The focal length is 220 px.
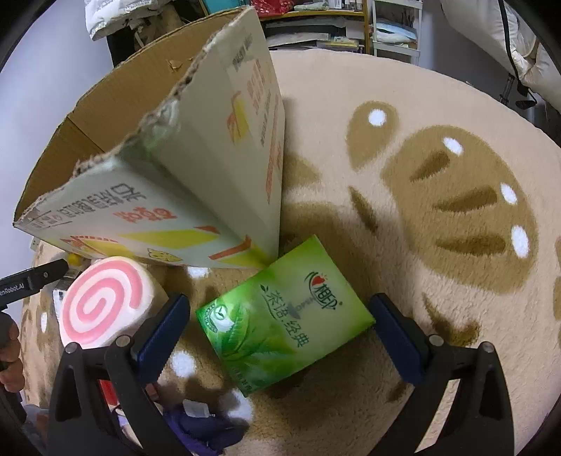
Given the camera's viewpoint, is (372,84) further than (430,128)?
Yes

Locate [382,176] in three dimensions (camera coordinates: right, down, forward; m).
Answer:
(0.073, -0.040, 0.138)

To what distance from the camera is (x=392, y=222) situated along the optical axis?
124 mm

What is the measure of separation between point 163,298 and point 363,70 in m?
0.326

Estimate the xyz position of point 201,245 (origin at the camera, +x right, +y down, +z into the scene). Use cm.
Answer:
(-3.3, 0.5, 8.8)

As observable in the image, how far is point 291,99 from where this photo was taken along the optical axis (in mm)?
199

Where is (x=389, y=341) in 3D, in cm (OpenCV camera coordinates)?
(4.9, 4.9, 7.9)

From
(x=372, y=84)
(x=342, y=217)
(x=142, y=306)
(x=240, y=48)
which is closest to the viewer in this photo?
(x=240, y=48)

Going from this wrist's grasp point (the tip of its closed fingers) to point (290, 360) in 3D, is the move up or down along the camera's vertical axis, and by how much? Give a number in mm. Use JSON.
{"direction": "down", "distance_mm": 20}

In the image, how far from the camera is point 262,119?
0.100 metres

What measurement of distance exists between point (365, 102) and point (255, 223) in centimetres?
18.2

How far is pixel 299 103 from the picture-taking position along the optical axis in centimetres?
19.3

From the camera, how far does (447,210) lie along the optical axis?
0.386 feet

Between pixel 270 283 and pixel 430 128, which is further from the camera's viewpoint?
pixel 430 128

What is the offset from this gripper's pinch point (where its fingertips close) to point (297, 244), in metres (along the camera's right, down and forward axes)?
(0.010, -0.029, 0.003)

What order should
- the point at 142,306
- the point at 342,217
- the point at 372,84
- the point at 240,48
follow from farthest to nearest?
1. the point at 372,84
2. the point at 342,217
3. the point at 142,306
4. the point at 240,48

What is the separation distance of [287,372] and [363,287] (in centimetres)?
6.3

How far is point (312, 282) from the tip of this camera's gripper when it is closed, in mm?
40

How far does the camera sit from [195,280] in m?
0.139

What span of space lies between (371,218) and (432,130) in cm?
12.0

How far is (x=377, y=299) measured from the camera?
0.095 m

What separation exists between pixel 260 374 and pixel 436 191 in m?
0.159

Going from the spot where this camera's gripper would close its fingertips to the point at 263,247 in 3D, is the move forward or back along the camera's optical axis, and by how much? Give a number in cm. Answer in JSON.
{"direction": "back", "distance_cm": 2.6}

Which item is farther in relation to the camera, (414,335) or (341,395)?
(341,395)

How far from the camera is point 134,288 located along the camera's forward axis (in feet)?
0.315

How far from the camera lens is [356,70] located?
212mm
